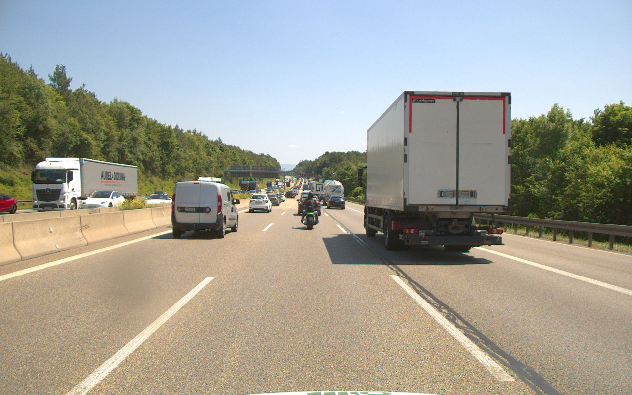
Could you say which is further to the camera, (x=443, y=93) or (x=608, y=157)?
(x=608, y=157)

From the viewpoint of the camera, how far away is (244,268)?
11.0m

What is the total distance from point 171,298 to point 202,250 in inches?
265

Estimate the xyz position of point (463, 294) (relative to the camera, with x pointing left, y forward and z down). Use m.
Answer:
(-2.26, 8.43, 1.52)

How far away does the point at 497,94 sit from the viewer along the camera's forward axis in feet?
40.3

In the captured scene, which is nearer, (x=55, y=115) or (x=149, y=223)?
(x=149, y=223)

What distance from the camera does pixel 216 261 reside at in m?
12.0

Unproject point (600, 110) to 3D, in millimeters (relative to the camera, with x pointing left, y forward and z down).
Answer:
(-21871, 41555, -6238)

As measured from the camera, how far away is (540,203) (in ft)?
111

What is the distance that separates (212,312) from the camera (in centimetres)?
680

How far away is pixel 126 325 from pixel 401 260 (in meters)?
7.87

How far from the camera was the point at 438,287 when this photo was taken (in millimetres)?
8971

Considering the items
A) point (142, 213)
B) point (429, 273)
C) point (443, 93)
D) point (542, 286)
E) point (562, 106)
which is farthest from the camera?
point (562, 106)

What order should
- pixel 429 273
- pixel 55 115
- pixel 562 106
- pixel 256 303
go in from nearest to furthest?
1. pixel 256 303
2. pixel 429 273
3. pixel 562 106
4. pixel 55 115

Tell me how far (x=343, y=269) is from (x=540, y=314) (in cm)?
476

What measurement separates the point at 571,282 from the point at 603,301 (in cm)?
168

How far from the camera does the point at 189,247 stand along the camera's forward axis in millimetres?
15002

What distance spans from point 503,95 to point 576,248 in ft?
22.3

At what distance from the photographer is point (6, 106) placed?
60806 millimetres

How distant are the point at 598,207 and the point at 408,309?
94.4 feet

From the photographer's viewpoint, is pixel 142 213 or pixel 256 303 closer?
pixel 256 303

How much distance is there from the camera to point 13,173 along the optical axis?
62835mm

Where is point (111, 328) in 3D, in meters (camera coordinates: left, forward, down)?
(2.37, 6.00, 1.44)
